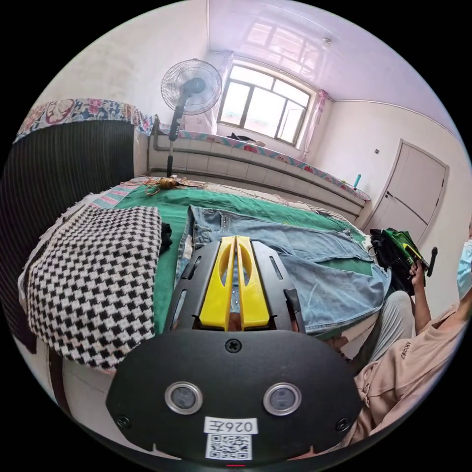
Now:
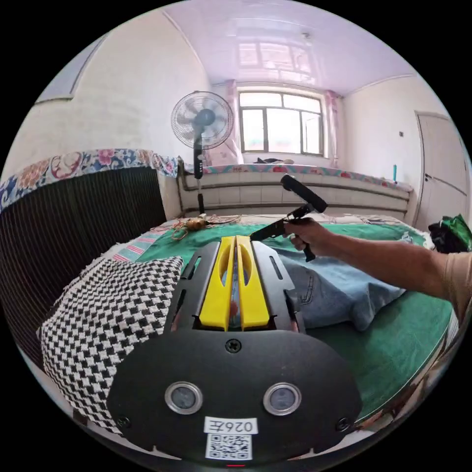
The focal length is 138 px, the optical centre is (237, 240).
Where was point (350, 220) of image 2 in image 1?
[301, 207]
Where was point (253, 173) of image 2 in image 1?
[225, 146]
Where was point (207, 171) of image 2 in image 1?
[181, 135]
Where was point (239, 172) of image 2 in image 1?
[212, 143]
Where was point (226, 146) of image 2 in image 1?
[205, 114]
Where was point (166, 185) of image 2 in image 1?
[139, 142]
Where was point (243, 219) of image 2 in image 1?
[209, 186]
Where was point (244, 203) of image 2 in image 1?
[209, 172]
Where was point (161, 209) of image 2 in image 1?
[131, 165]
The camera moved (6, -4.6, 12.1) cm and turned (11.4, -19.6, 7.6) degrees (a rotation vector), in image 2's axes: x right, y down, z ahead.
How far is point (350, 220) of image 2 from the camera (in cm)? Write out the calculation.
In image 1: (301, 207)
Lens distortion: too large to triangulate
Estimated depth ≈ 76.8 cm
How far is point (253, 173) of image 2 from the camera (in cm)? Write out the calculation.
In image 1: (225, 146)
Lens distortion: too large to triangulate
Estimated depth ≈ 137.8 cm
